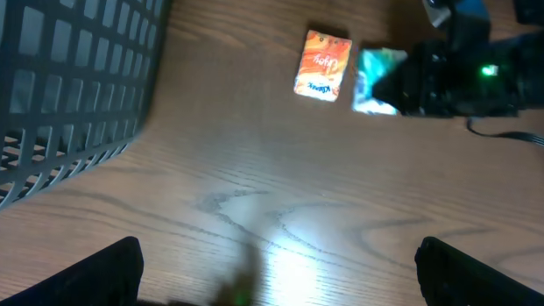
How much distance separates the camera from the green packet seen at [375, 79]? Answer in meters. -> 0.333m
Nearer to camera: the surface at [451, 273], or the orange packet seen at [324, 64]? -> the surface at [451, 273]
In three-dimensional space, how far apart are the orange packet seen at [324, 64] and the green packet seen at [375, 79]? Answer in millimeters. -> 62mm
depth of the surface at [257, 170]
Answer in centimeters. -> 39.0cm
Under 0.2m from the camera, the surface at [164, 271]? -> no
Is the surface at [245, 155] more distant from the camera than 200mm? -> yes
